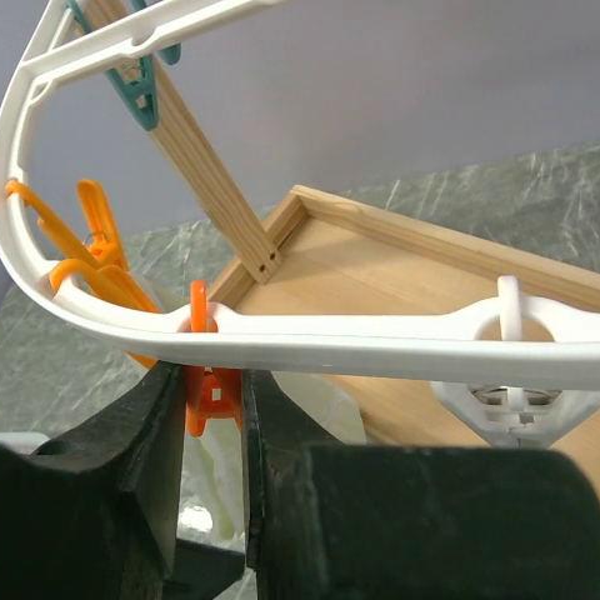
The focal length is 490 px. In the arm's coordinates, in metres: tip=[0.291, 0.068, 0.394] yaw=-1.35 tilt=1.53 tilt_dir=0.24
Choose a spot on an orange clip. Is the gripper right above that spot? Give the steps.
Orange clip: pixel (213, 381)
Going straight down, the gripper lands at: (437, 558)
Offset right in the image ~ 0.003 m
Offset up in the image ~ -0.011 m, ignoring height (the point only appears above the landing spot because of the viewpoint)
Image right, in the arm's axes = (cos(yaw), sin(yaw)) = (cos(-1.35), sin(-1.35)) = (0.219, -0.976)
Image up, in the arm's axes = (-sin(yaw), cos(yaw)) = (0.976, 0.219)
Move = offset right * image right + offset up * image up = 0.003 * (0.219, -0.976) + (-0.011) * (0.976, 0.219) = (-0.010, -0.005) m
Goal = tip + move = (0.291, 0.068) + (-0.010, -0.005) = (0.281, 0.063) m
Distance to move = sqrt((-0.010)**2 + (-0.005)**2) = 0.011 m
Lined up (within 0.02 m)? 0.011 < 0.02, so yes
